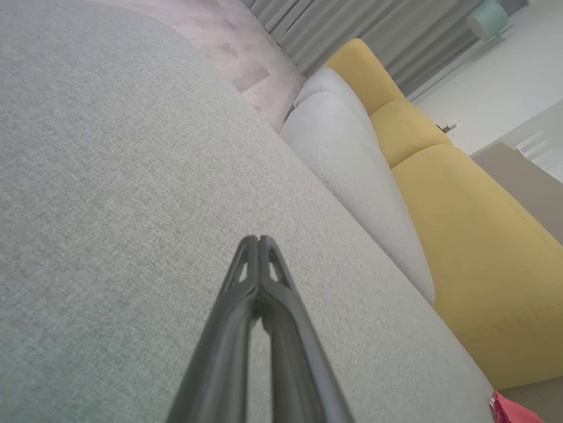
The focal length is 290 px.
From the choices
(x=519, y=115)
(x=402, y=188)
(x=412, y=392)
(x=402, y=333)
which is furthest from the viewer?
(x=519, y=115)

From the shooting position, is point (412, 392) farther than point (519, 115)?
No

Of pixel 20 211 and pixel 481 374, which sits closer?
pixel 20 211

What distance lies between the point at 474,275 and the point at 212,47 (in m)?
1.62

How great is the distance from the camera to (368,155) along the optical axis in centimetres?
102.2

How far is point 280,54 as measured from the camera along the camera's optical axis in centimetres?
303.9

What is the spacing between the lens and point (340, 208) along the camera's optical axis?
1.488 feet

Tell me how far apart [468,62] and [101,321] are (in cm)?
367.9

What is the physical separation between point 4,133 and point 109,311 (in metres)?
0.10

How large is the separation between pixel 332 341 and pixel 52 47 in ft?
0.97

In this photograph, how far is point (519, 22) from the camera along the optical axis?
8.929ft

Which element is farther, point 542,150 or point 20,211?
point 542,150

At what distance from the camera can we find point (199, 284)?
0.529ft

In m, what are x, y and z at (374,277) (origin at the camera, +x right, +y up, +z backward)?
(0.119, -0.085, -0.373)

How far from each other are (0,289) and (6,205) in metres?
0.04

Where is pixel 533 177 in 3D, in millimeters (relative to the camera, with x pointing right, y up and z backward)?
(1164, 156, -1380)

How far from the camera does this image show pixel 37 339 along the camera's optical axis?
9.4cm

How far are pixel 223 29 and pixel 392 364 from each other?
2.24m

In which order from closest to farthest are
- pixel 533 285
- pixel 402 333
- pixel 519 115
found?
pixel 402 333
pixel 533 285
pixel 519 115

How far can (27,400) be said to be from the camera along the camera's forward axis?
0.08 m

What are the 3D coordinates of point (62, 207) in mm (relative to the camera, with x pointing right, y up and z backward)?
(-104, 2, -125)

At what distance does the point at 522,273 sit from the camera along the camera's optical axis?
76.6 centimetres

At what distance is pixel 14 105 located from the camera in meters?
0.13
